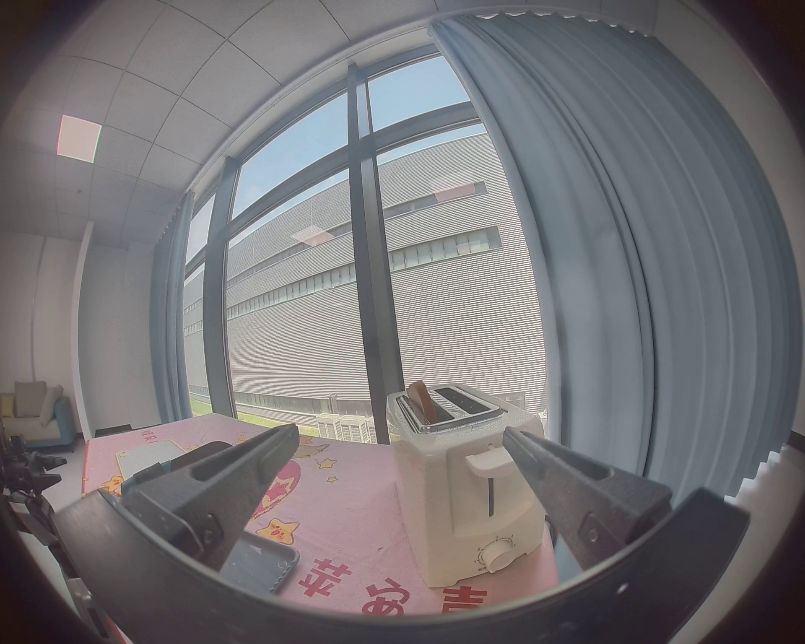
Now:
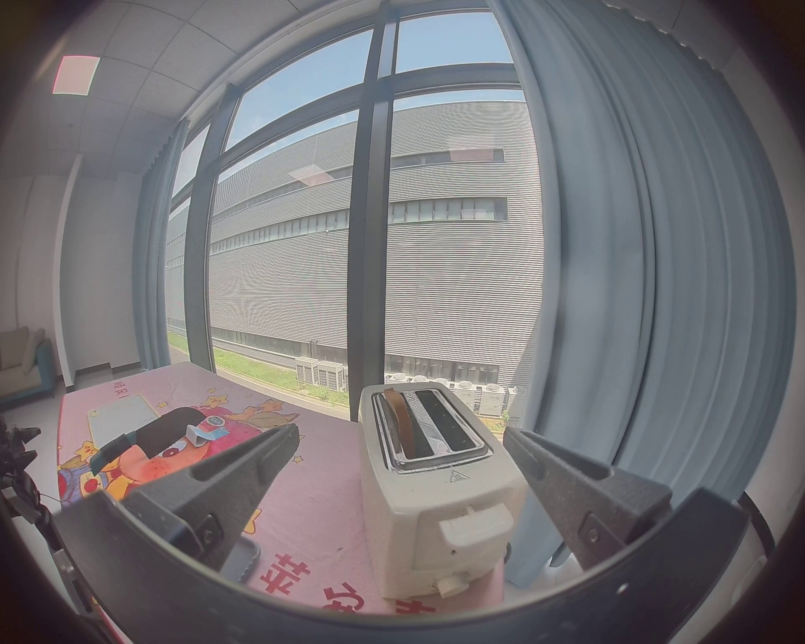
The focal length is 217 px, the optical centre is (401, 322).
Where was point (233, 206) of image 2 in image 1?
[244, 271]
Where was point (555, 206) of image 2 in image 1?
[528, 215]
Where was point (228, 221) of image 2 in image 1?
[241, 285]
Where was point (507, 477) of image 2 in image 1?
[525, 417]
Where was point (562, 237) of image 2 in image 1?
[541, 240]
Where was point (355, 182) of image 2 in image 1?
[355, 234]
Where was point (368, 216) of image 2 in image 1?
[371, 259]
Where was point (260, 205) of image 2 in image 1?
[272, 265]
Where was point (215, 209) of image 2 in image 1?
[228, 275]
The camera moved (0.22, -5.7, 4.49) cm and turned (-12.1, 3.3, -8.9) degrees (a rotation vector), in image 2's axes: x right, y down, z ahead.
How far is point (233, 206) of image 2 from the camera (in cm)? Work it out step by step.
In image 1: (244, 271)
Lens distortion: too large to triangulate
Depth by eye ≈ 93.8 cm
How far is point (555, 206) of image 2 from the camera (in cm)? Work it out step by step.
In image 1: (528, 215)
Lens distortion: too large to triangulate
Depth by eye ≈ 37.9 cm
